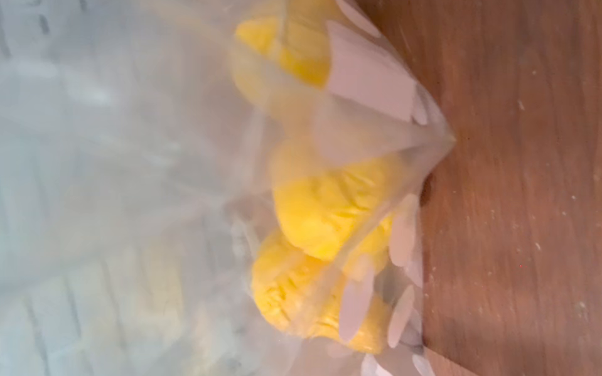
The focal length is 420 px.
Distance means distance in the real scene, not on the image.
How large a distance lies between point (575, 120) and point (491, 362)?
101 millimetres

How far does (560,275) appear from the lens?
129 mm

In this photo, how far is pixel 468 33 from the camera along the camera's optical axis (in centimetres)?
14.5

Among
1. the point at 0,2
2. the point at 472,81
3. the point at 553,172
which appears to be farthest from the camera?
the point at 0,2

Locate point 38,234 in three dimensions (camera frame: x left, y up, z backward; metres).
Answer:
(0.335, -0.058, -0.607)

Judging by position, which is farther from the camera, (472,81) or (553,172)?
(472,81)

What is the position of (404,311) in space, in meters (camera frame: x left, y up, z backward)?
(-0.051, -0.055, -0.197)

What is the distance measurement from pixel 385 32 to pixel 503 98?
0.224 feet

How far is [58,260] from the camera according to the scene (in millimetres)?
615

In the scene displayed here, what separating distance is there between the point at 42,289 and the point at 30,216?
91 mm

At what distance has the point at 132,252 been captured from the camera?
0.597 m

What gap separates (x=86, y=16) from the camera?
0.603 m

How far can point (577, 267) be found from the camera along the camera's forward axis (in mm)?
123

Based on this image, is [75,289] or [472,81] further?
[75,289]

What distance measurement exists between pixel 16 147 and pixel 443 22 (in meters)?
0.602

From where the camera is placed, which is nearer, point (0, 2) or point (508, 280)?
point (508, 280)

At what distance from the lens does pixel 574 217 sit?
0.121 meters

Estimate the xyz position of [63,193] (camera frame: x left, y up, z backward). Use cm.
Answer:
(30.7, -0.8, -61.2)

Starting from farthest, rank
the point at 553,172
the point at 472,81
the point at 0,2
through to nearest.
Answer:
the point at 0,2, the point at 472,81, the point at 553,172

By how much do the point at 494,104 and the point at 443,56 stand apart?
0.030 m

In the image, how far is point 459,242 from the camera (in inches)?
6.65

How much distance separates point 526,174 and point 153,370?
2.081ft

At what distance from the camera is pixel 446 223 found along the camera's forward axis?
17.4cm
